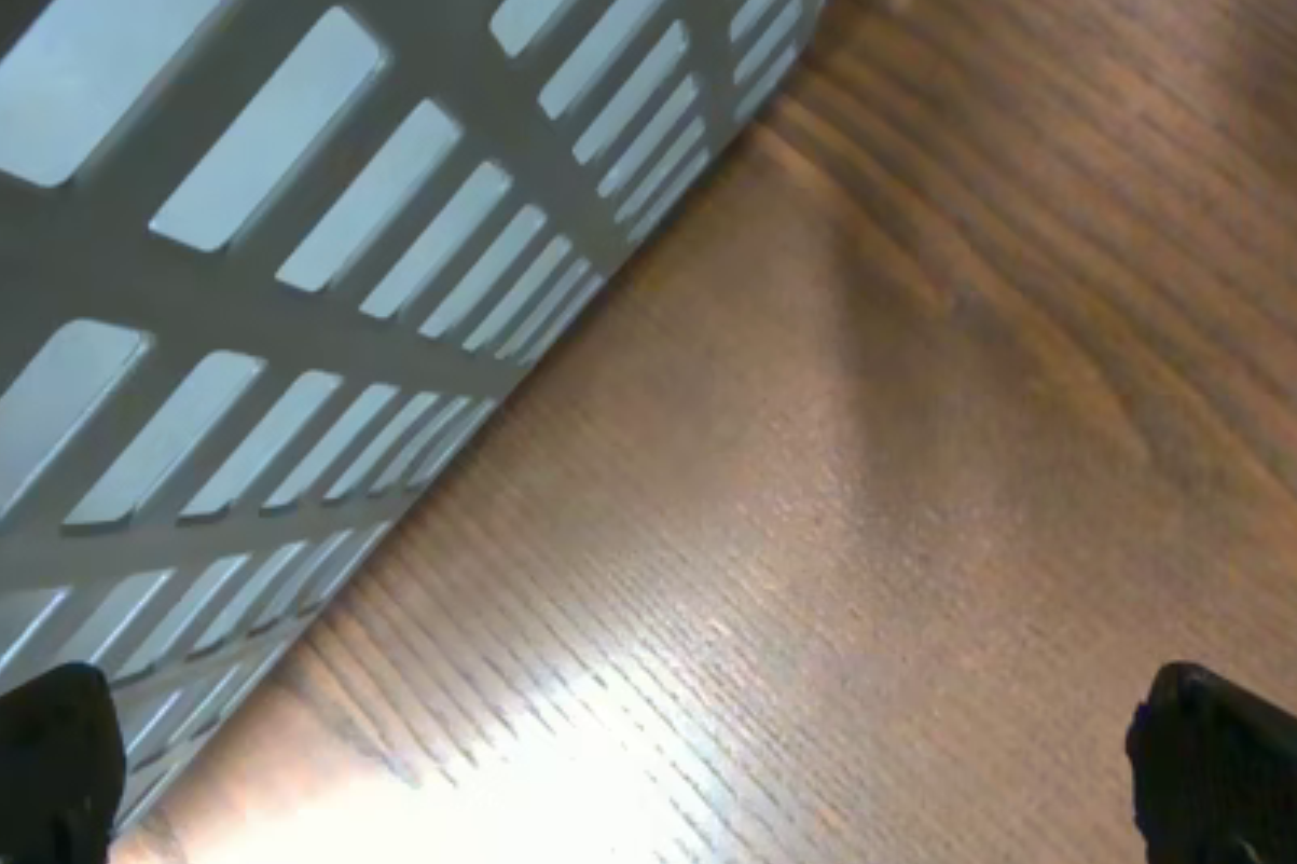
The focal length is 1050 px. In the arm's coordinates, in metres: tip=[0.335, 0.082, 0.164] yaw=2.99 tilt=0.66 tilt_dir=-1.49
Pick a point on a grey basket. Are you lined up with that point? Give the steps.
Grey basket: pixel (114, 208)
Going straight down, the gripper lands at: (733, 618)
Gap right in the image ≈ -0.035 m
Gap up in the image ≈ 0.042 m
Image right, in the arm's axes = (cos(yaw), sin(yaw)) = (cos(2.99), sin(2.99)) = (-0.989, 0.151)
Image up, in the arm's axes = (-sin(yaw), cos(yaw)) = (-0.151, -0.989)
Move = gap right × image right + gap up × image up = -0.035 × (-0.989, 0.151) + 0.042 × (-0.151, -0.989) = (0.028, -0.047) m
New position = tip + move = (0.335, 0.082) + (0.028, -0.047) = (0.363, 0.035) m
Distance to move = √(0.028² + (-0.047)²) = 0.055 m
Lined up (within 0.02 m)? 0.055 ≥ 0.02, so no
